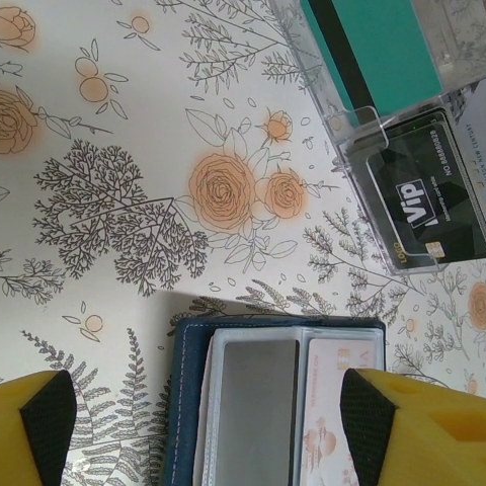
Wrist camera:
In image terms, which way, left or right, should the gripper shift to go from the tan credit card at pixel (328, 466) over to the black VIP card at pixel (420, 203)?
=> right
Does a tool sliding straight from the tan credit card at pixel (328, 466) to the black VIP card at pixel (420, 203) move toward the image's right edge?
=> yes
